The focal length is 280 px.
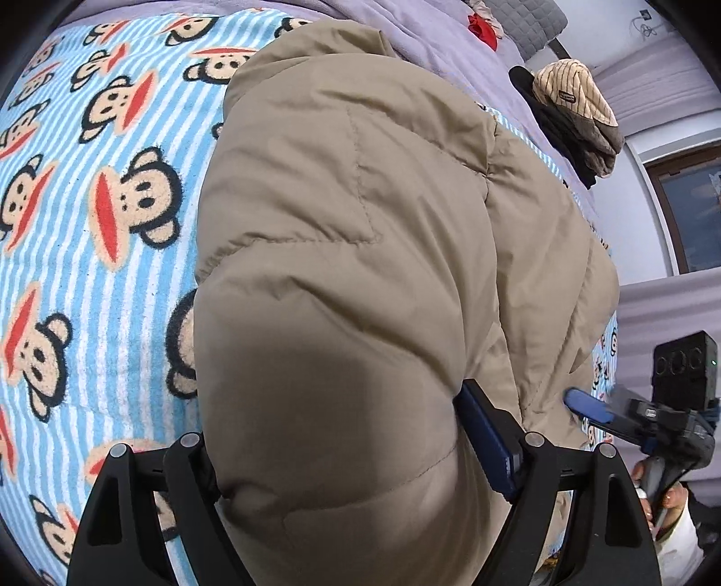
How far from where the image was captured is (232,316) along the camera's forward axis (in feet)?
0.219

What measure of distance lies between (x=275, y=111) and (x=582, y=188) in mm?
930

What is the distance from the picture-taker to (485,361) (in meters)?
0.099

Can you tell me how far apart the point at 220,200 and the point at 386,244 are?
55mm

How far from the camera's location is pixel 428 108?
0.098 metres

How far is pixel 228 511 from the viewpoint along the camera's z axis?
6.1 cm

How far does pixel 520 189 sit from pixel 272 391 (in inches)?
4.98

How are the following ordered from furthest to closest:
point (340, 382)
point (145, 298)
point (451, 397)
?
point (145, 298) > point (451, 397) > point (340, 382)

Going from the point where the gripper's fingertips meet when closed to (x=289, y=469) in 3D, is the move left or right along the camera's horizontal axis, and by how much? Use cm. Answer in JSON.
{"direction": "left", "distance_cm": 1.9}

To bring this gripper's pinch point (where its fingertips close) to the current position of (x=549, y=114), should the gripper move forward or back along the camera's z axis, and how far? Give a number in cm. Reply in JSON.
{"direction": "forward", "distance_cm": 34.2}

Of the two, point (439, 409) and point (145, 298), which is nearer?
point (439, 409)

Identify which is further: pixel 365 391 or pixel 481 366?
pixel 481 366

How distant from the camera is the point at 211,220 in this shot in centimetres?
7.8

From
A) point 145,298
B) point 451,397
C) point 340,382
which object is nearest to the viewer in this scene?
point 340,382

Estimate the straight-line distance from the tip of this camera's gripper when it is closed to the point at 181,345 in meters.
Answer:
0.105

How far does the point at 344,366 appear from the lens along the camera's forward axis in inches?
2.69

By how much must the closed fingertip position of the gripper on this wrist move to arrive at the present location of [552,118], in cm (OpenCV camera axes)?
(50.3, -53.7, 34.9)

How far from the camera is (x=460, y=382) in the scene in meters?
0.092

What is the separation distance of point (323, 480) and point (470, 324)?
7.1 cm

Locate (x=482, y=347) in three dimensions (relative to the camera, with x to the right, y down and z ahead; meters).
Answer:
(0.046, 0.015, 0.100)

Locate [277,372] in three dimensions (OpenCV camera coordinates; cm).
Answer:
(-2.1, 1.6, 6.5)

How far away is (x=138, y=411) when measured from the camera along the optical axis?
113mm

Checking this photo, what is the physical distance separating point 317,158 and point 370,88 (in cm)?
4.7

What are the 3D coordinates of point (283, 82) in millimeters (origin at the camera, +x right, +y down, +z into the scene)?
(-32, -90, 81)

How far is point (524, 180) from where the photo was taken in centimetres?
10.2

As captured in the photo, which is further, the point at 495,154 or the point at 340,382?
the point at 495,154

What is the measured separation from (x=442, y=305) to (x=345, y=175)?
0.163ft
